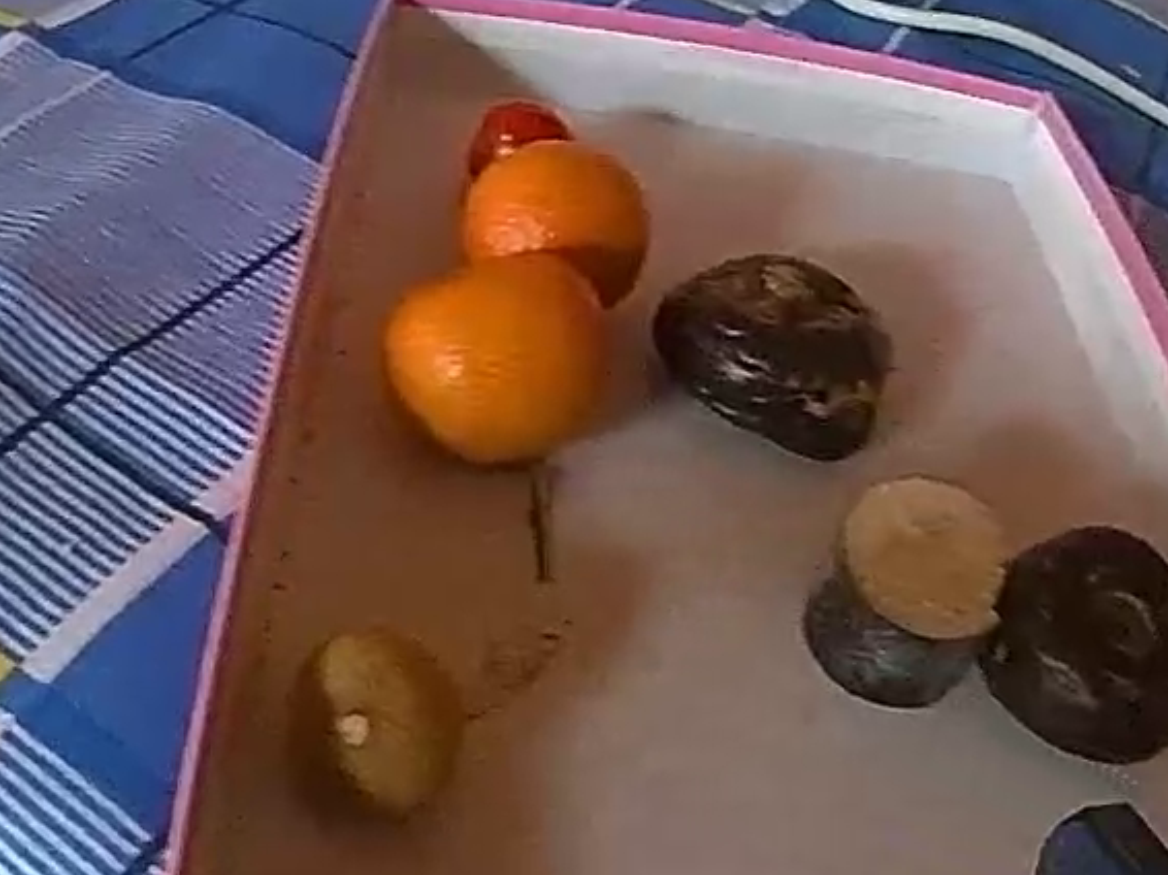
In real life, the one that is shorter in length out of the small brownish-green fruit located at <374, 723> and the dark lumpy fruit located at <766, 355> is the small brownish-green fruit.
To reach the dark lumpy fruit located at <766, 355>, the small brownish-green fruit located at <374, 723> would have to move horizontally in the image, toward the right.
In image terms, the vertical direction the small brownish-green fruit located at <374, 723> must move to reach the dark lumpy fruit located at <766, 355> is up.
